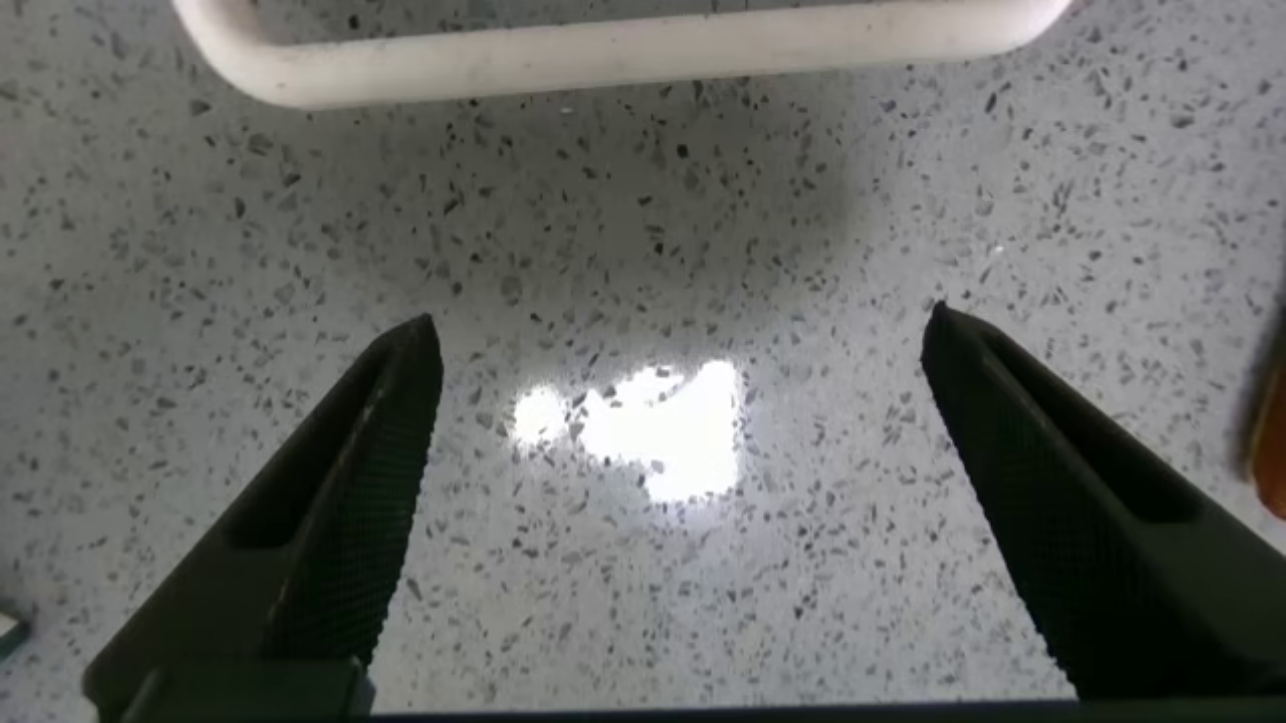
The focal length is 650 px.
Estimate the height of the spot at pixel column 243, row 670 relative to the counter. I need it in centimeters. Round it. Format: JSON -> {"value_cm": 11}
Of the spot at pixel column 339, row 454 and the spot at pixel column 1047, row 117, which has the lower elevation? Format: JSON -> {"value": "spot at pixel column 1047, row 117"}
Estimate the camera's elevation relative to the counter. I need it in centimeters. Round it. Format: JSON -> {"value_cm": 16}
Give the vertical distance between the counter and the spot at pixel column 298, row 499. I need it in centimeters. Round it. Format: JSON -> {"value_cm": 9}
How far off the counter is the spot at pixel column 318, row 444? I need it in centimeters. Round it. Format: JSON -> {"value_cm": 8}
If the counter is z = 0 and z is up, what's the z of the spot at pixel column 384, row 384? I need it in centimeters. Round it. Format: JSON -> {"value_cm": 7}
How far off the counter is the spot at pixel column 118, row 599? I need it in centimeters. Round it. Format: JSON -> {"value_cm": 0}
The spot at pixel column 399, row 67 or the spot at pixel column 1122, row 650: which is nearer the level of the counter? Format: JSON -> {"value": "spot at pixel column 399, row 67"}
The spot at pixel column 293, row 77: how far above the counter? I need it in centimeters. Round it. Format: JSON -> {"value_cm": 4}
